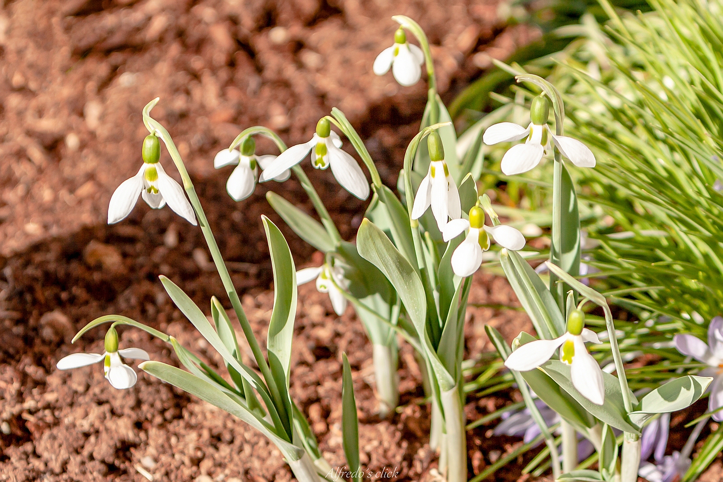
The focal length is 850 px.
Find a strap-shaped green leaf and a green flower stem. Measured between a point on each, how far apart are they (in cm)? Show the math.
Strap-shaped green leaf: pixel (403, 287), depth ≈ 31.0 cm
Green flower stem: pixel (214, 254), depth ≈ 29.3 cm
Gap in the image plane ≈ 6.7 cm
Depth gap = 31.0 - 29.3 = 1.7 cm
Straight-line distance = sqrt(gap in the image plane^2 + depth gap^2) = sqrt(6.7^2 + 1.7^2) = 6.9 cm
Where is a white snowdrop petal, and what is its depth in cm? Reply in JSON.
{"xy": [586, 374], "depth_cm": 25.6}
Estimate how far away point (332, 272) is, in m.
0.346
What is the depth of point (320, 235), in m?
0.359
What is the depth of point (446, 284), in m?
0.325
